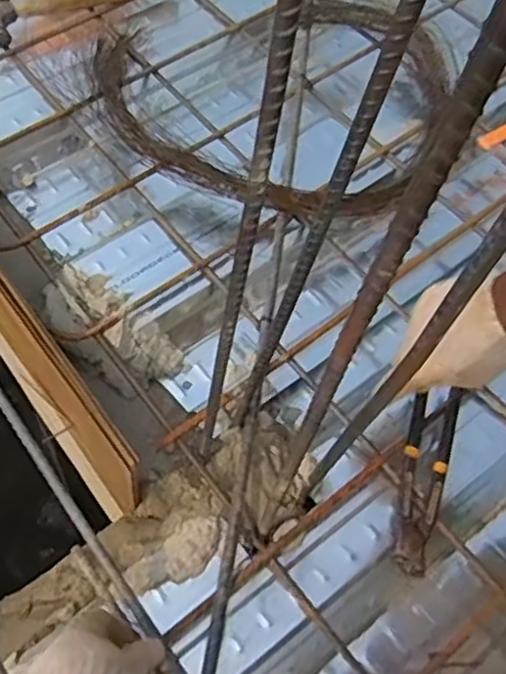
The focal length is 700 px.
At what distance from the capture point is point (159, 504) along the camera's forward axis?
763mm

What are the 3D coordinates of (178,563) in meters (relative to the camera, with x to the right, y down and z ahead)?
(-0.071, 0.212, 0.676)

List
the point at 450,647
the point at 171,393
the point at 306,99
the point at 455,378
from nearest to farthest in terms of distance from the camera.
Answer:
the point at 455,378 < the point at 450,647 < the point at 171,393 < the point at 306,99

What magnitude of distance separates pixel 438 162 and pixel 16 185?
31.62 inches

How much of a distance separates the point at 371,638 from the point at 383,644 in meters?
0.012

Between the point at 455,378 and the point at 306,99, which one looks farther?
the point at 306,99

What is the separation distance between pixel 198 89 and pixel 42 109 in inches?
9.20

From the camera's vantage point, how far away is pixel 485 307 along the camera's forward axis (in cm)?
61.0

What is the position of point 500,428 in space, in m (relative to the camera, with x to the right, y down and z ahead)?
(0.262, 0.096, 0.794)

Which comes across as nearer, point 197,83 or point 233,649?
point 233,649

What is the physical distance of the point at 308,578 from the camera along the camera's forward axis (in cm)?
68.8

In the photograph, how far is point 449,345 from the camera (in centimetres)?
62.8

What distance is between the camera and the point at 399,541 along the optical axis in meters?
0.695

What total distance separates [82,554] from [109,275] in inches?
12.36

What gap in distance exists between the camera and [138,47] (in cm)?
100.7

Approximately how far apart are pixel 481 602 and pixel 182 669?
1.057 feet

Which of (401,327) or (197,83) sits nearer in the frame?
(401,327)

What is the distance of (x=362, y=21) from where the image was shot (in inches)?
40.10

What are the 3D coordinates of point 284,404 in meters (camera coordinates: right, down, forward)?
(0.034, 0.077, 0.832)

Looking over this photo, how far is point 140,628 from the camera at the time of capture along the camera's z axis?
0.635 m

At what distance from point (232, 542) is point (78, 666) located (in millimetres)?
196

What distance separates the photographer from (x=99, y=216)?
2.969 feet

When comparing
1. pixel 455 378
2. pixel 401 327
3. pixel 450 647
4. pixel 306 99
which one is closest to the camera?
pixel 455 378
